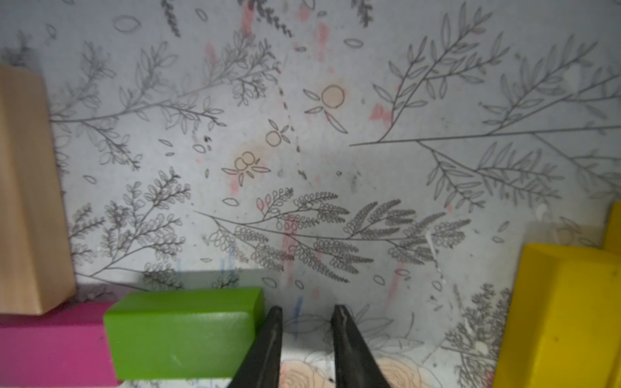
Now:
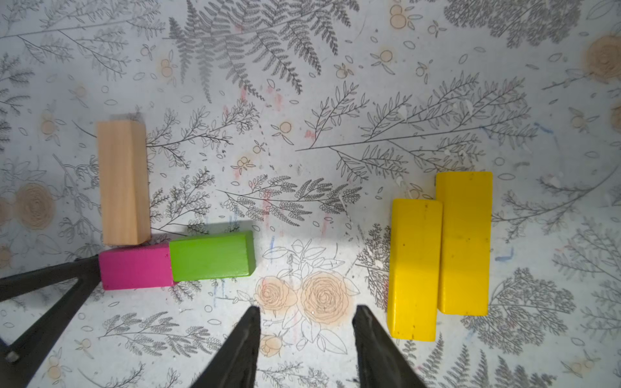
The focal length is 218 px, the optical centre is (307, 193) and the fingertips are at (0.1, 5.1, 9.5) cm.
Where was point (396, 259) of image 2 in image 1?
[533, 361]
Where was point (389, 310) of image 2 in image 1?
out of view
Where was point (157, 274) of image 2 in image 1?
[84, 370]
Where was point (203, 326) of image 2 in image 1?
out of view
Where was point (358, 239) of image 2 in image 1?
[451, 307]
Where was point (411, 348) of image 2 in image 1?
out of view
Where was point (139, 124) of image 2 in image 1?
[30, 74]
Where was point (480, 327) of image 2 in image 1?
out of view
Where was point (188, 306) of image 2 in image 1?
out of view
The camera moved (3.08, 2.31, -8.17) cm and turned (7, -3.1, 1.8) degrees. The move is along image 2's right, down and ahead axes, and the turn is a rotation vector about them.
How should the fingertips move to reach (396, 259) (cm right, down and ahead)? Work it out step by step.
Same point in image 1: (533, 361)
Lens distortion: small
Without the rotation = (533, 361) rotated by (-7, 3.1, -1.8) degrees = (595, 413)
Shift in x = 595 - 396 = 199 px
Pixels from centre = 595 - 307 = 288 px
Depth = (focal length * move right - pixels from centre * move ahead) / shift = (218 * 3.08 - 288 * (-8.17)) / 199 = (671.44 - (-2352.96)) / 199 = 3024.4 / 199 = 15.2 cm
Right of the camera ≈ 6.2 cm
Down from the camera ≈ 4.3 cm
Offset = (right, down, depth) - fingertips = (6.2, 4.3, 15.2) - (0.1, 5.1, 9.5) = (6.1, -0.8, 5.7) cm
If I closed now, would that point be between the fingertips? no
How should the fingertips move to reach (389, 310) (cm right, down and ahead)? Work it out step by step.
Same point in image 1: out of view, so can't triangulate
Depth by eye ≈ 15.9 cm
Right of the camera ≈ 6.0 cm
Down from the camera ≈ 8.0 cm
Offset = (right, down, depth) - fingertips = (6.0, 8.0, 15.9) - (0.1, 5.1, 9.5) = (5.9, 2.9, 6.4) cm
If I closed now, would that point be between the fingertips? no
